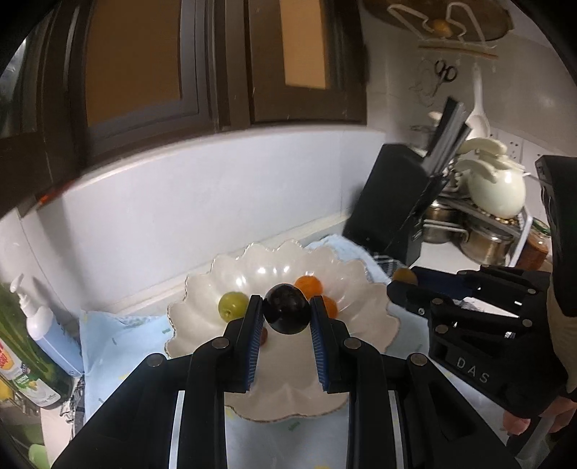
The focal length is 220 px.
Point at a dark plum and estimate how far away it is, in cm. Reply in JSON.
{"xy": [287, 309], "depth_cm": 11.1}
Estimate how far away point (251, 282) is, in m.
0.36
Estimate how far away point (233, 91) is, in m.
0.31
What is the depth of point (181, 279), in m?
0.34
